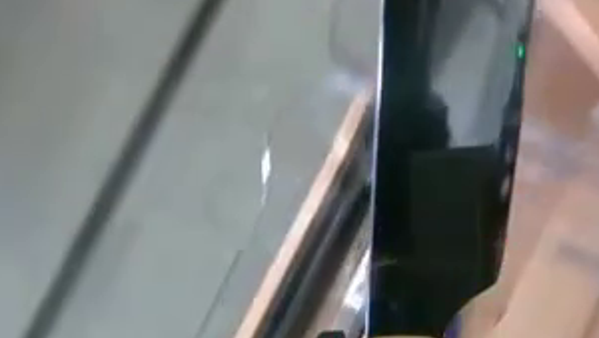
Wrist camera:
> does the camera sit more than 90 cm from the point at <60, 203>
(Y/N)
Y
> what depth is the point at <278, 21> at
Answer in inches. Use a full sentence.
From where the picture was taken, the point at <278, 21> is about 67.4 in away.
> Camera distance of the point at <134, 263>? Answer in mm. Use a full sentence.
The distance between the lens and the point at <134, 263> is 1632 mm.
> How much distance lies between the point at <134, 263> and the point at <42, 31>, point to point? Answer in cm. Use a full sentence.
A string stretched from the point at <134, 263> to the point at <42, 31> would measure 95.2 cm.
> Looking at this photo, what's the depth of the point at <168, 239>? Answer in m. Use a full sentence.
In this image, the depth of the point at <168, 239> is roughly 1.608 m.
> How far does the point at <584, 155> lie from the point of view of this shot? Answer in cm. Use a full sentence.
The distance from the camera to the point at <584, 155> is 33.1 cm.
